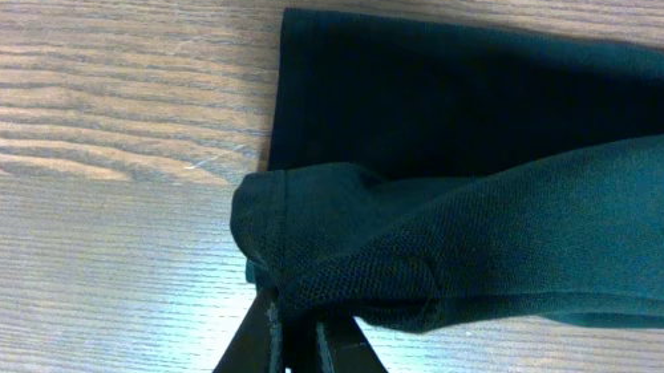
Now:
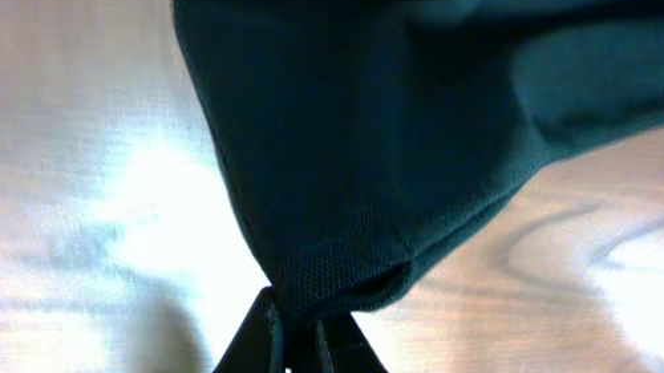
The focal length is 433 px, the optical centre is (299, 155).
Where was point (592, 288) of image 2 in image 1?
out of view
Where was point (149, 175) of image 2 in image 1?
out of view
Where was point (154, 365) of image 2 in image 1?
out of view
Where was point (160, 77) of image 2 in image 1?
hidden
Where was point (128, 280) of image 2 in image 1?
out of view
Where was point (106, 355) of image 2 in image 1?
out of view
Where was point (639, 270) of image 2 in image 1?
out of view
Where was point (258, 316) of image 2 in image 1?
on the gripper
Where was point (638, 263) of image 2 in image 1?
out of view
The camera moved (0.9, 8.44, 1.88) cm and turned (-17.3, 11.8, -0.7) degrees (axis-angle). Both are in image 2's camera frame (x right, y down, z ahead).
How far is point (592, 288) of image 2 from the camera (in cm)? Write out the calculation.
Same point in image 1: out of view, so can't triangulate
Depth ≈ 36.2 cm
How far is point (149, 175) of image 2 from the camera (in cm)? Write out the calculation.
Same point in image 1: out of view, so can't triangulate
Depth ≈ 26.7 cm
